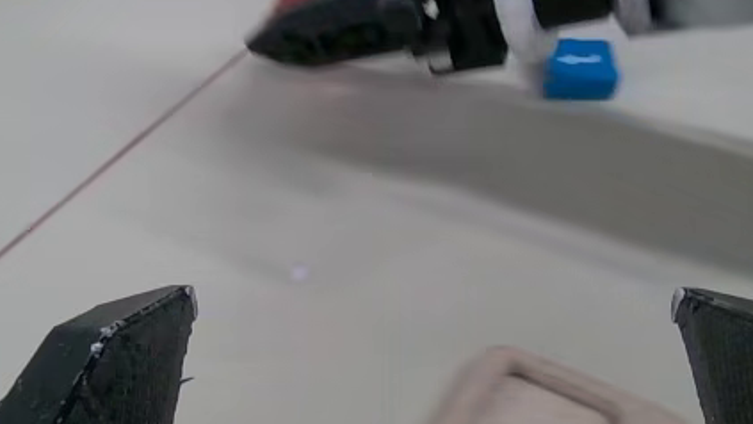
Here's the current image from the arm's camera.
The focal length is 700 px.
Determine the physical width of the blue block. I need it in inches. No need to be exact.
About 1 inch
Depth to the blue block, please. I need it in inches. No need to be exact.
About 11 inches
